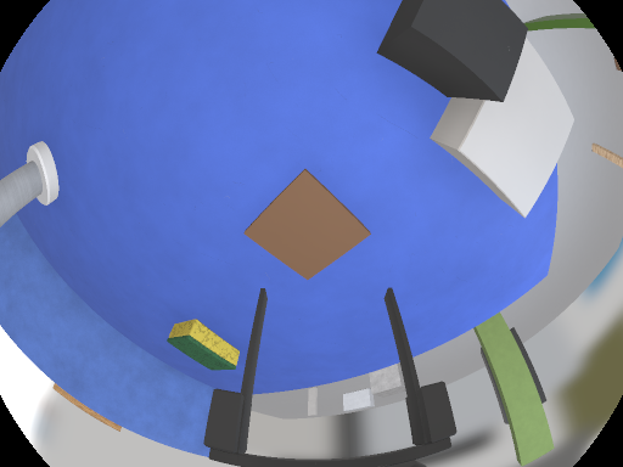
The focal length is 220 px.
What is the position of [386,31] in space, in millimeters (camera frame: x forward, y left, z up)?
(89, -47, 126)

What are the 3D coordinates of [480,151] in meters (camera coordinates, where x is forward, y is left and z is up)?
(0.094, -0.098, 0.048)

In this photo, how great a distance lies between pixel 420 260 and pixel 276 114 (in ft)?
0.563

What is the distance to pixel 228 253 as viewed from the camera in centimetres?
18.7

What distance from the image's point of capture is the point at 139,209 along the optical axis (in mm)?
163

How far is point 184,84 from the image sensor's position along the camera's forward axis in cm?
10.8

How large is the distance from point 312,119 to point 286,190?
51mm

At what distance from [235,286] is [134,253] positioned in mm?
131

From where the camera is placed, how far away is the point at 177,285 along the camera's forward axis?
217mm

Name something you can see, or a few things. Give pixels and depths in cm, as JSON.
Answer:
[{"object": "box", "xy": [511, 133], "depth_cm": 8.4}, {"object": "sponge", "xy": [203, 345], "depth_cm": 23.9}, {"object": "block", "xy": [454, 52], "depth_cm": 5.4}, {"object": "tile", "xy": [307, 226], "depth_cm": 16.4}]

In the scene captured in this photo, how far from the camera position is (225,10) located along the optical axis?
80 millimetres

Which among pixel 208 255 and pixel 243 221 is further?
pixel 208 255

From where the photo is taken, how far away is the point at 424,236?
0.171 m

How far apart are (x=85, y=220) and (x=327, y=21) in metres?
0.328

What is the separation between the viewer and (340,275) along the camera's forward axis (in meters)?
0.197

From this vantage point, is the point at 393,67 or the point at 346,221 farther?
the point at 346,221

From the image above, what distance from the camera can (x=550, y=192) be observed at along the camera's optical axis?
0.442ft

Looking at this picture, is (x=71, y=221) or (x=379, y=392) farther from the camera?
(x=379, y=392)
